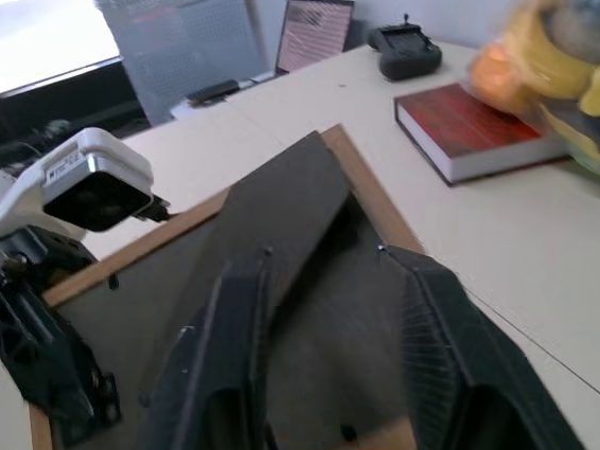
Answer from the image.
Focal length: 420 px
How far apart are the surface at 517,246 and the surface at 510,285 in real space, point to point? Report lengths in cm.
In the real scene, the surface at 517,246 and the surface at 510,285 are separated by 4.5 centimeters, point to point.

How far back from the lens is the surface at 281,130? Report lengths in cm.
From the lens, the surface at 281,130 is about 61.5 centimeters away.

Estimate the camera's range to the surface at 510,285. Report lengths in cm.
The surface at 510,285 is at a depth of 30.7 centimeters.

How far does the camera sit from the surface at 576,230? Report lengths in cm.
From where the picture was taken, the surface at 576,230 is about 33.8 centimeters away.

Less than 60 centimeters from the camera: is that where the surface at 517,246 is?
Yep.

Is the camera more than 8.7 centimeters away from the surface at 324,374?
Yep.

